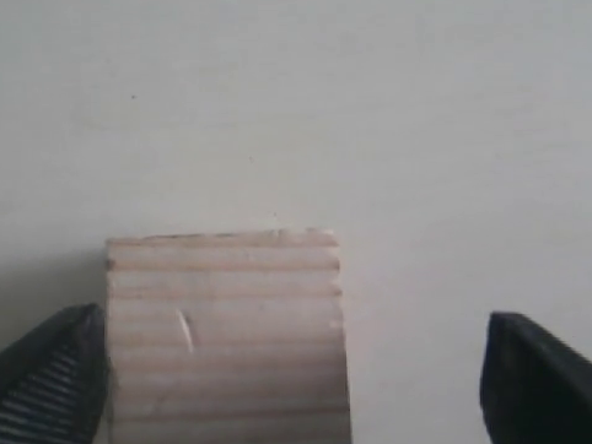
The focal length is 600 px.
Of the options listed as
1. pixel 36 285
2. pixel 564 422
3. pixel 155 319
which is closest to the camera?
pixel 564 422

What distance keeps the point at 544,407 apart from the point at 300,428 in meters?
0.050

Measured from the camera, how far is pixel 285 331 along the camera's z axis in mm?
128

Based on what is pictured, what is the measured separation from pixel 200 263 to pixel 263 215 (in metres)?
0.052

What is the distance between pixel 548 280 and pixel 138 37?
0.461 feet

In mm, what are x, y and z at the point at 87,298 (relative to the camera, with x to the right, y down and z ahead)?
(-59, 22, 173)

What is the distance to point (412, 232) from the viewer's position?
0.178 meters

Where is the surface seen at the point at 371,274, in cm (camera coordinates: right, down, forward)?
(2.2, 1.5, 17.7)

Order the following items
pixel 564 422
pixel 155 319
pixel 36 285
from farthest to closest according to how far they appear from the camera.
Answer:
pixel 36 285
pixel 155 319
pixel 564 422

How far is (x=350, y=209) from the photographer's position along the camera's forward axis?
178mm

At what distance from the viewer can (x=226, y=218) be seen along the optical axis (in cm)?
17.6

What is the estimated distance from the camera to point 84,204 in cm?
17.4

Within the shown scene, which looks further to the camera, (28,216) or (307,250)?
(28,216)

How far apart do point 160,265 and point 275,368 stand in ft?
0.105

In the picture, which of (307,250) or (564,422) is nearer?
(564,422)

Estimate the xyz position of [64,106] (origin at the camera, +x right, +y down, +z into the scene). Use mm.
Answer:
(-67, -34, 175)

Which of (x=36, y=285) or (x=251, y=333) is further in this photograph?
(x=36, y=285)

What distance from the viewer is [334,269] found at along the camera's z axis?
12.9 centimetres

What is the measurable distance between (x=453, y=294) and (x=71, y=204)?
0.373 ft

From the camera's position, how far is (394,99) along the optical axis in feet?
0.590

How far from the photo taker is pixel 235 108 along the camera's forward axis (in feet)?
0.583

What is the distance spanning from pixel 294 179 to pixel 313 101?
0.080 ft

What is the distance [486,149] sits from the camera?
18.1 centimetres
